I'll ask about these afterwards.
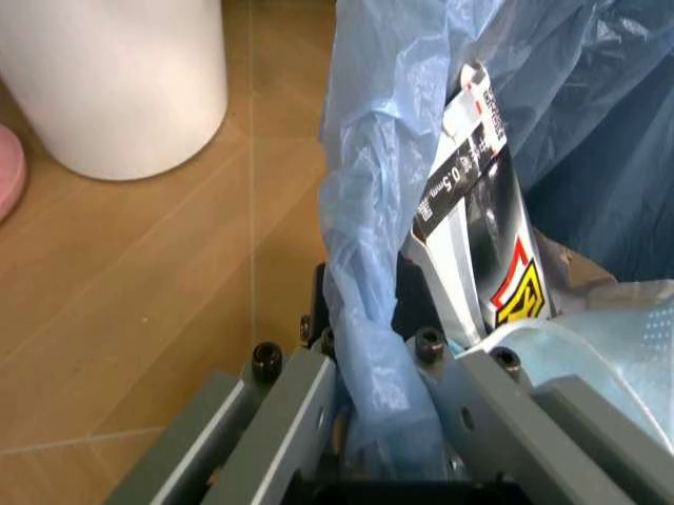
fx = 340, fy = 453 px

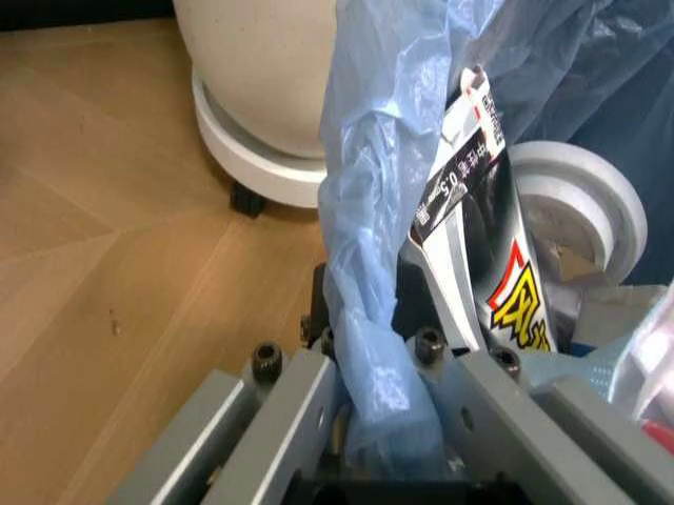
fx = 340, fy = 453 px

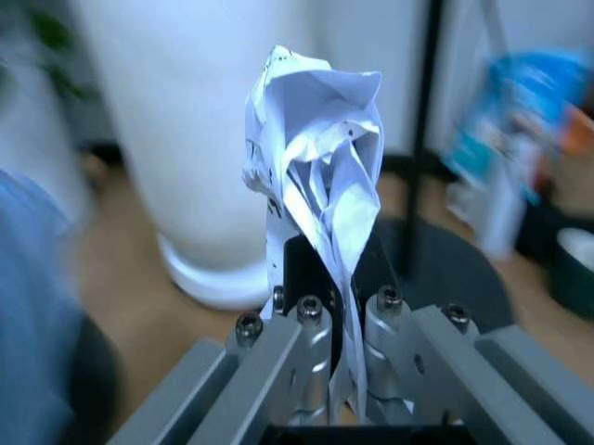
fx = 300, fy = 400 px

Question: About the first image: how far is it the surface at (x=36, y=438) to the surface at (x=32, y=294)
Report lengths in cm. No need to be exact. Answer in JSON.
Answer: {"estimate_cm": 16}

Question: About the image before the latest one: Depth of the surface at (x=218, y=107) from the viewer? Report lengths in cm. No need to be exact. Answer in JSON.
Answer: {"estimate_cm": 53}

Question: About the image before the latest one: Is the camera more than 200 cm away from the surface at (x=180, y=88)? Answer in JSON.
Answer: {"estimate": false}

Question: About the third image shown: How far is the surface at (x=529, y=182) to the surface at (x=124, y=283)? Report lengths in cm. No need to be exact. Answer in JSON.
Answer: {"estimate_cm": 99}

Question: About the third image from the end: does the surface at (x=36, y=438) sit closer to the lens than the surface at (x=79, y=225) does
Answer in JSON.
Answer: {"estimate": true}

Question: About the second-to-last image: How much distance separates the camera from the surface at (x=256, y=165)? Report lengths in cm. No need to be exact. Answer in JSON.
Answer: {"estimate_cm": 50}

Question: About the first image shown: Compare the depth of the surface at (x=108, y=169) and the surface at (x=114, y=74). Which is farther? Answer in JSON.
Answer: {"estimate": "surface at (x=108, y=169)"}

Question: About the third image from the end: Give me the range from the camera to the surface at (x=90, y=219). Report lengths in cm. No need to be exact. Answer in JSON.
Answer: {"estimate_cm": 56}

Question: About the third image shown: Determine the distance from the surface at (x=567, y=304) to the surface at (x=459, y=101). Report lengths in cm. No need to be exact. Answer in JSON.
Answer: {"estimate_cm": 47}

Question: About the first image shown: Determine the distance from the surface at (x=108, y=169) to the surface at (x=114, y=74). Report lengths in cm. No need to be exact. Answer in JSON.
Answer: {"estimate_cm": 14}

